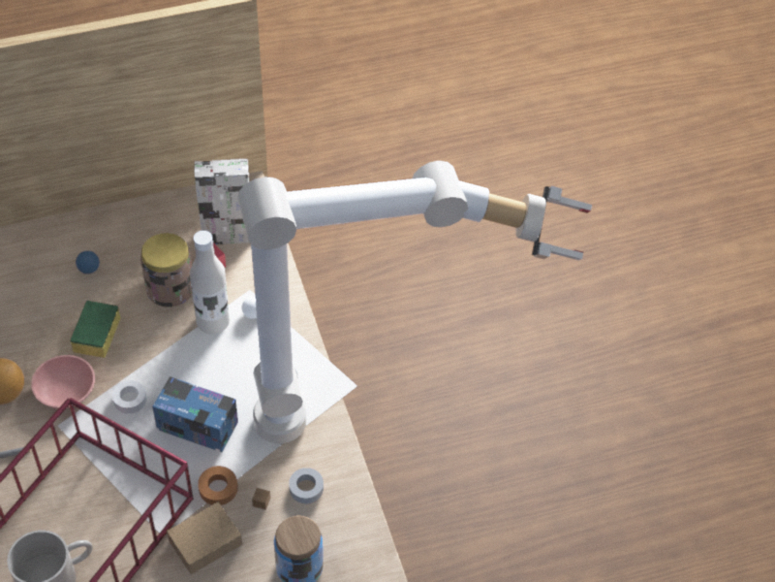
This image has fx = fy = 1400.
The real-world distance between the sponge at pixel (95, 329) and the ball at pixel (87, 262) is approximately 0.15 m.
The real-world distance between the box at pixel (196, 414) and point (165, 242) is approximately 0.34 m.
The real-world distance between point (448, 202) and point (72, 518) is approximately 0.80 m.
